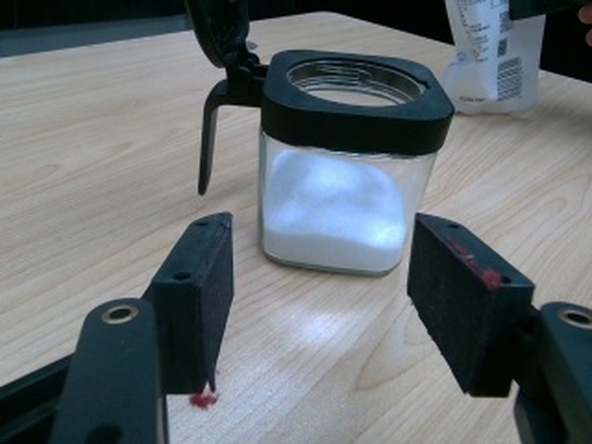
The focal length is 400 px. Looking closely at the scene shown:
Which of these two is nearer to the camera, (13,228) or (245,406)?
(245,406)

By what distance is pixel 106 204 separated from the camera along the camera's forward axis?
0.726ft

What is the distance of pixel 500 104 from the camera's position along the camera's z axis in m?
0.345

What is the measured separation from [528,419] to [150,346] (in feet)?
0.200

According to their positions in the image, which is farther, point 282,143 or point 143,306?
point 282,143

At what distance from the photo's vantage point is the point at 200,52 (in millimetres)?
446

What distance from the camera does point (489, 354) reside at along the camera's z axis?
2.93 inches

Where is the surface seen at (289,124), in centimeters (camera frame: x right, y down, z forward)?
(-0.2, -3.5, 14.5)

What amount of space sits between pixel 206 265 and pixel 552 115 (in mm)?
401

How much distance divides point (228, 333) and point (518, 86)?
0.321 m

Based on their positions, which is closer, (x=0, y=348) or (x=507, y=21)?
(x=0, y=348)

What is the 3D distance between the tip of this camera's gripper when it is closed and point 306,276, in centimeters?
7.9

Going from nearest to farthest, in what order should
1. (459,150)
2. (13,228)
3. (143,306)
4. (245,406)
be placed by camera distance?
(143,306) < (245,406) < (13,228) < (459,150)

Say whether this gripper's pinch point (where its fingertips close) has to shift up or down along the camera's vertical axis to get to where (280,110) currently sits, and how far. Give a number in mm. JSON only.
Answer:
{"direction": "up", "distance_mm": 48}

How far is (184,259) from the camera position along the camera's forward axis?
0.079m

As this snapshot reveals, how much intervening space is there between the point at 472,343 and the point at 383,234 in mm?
104

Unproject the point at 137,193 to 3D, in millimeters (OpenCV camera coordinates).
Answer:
(-93, -17, 232)

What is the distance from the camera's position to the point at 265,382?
0.148 meters

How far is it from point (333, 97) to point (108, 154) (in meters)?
0.162

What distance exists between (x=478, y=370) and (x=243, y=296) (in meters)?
0.118

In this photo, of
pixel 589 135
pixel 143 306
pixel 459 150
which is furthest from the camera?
pixel 589 135

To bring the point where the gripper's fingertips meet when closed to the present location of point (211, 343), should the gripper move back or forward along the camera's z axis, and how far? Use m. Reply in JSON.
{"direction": "back", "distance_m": 0.033}

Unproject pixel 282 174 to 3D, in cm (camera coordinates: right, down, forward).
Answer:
(-0.6, -1.9, 16.5)

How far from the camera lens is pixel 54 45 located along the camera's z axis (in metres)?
1.380

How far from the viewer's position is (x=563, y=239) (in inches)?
8.97

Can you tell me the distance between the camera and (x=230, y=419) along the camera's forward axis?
13.6 cm

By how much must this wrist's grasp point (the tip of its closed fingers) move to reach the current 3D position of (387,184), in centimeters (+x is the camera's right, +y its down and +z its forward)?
(3.0, -2.3, 4.6)
